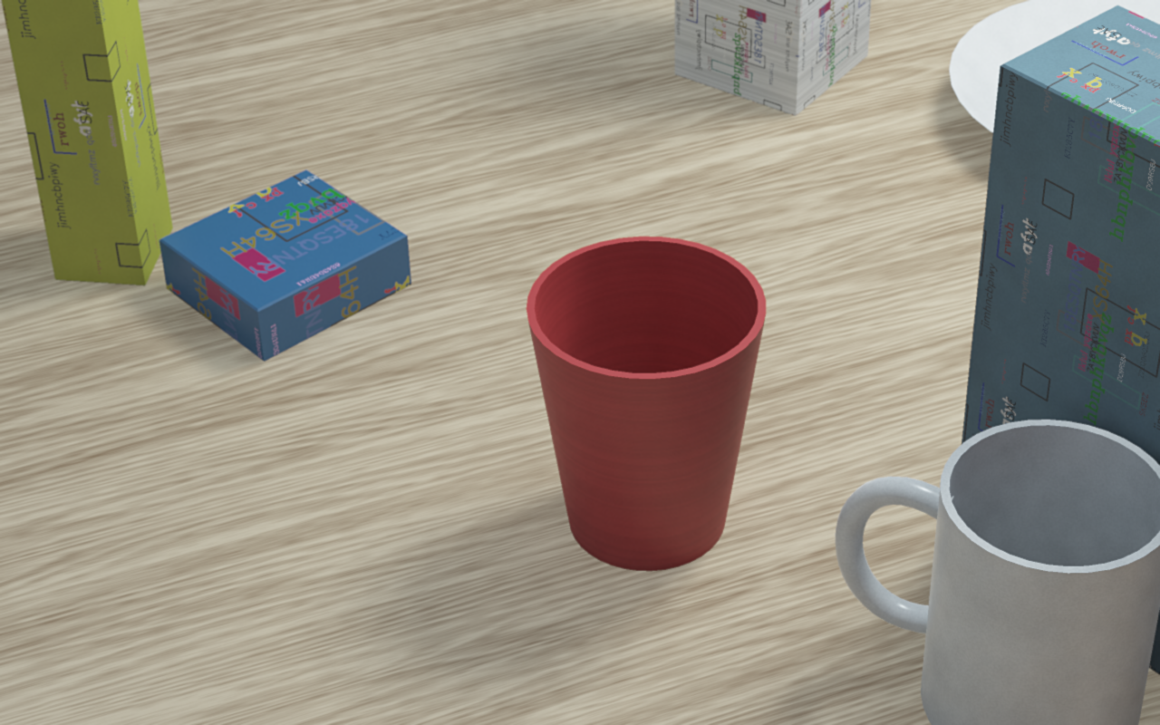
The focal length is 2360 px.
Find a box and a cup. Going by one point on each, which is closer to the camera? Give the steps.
Box: at (285, 264), depth ≈ 100.9 cm
Cup: at (646, 427), depth ≈ 83.7 cm
Compare the depths: 83.7 < 100.9
Answer: cup
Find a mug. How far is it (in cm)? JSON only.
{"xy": [1018, 609], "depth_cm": 76.3}
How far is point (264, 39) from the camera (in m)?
1.216
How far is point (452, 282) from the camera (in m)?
1.044
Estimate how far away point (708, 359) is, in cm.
90.1
